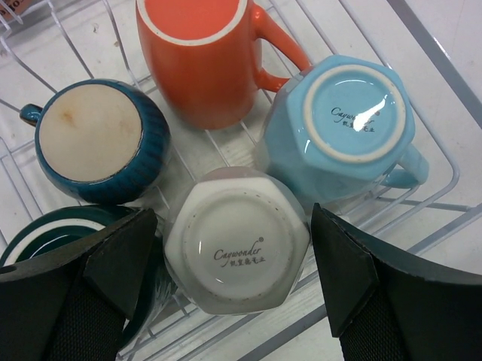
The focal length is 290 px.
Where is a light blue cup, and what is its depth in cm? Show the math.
Location: (346, 128)
Opposite edges: (316, 64), (349, 196)
Apparent size = sqrt((349 - 316)^2 + (196 - 64)^2) = 136 px
True size ≈ 6.6 cm
Distance from the camera = focal length * true size / apparent size = 290 * 6.6 / 136 = 14.1 cm
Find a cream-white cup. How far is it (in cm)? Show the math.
Location: (237, 252)
Opposite edges: (167, 258), (308, 232)
Apparent size = sqrt((308 - 167)^2 + (258 - 232)^2) = 143 px
True size ≈ 6.1 cm
Distance from the camera = focal length * true size / apparent size = 290 * 6.1 / 143 = 12.4 cm
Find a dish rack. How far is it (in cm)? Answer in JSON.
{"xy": [444, 154], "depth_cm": 26.6}
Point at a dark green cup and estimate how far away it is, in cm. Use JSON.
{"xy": [45, 233], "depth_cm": 14.7}
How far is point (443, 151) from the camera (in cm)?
26.7
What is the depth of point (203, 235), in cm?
12.2
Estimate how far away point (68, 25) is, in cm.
28.3
